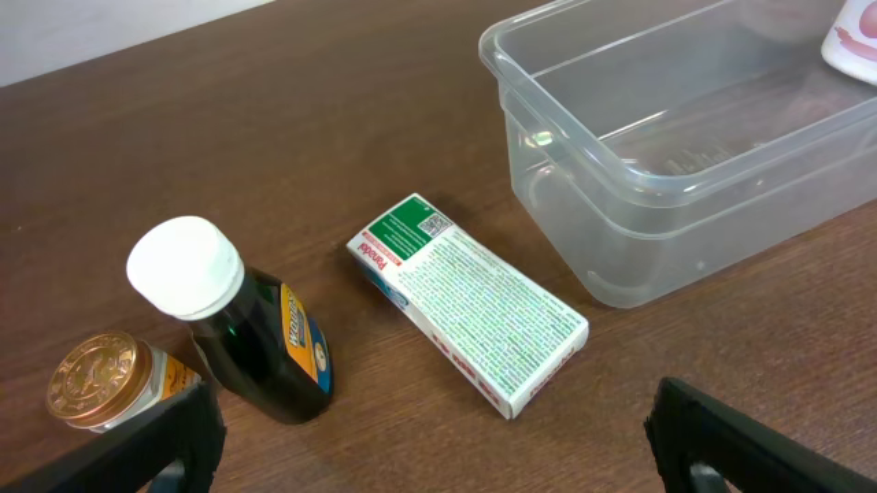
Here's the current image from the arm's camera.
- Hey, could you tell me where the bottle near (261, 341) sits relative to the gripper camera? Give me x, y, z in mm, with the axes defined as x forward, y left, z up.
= (164, 66, -35)
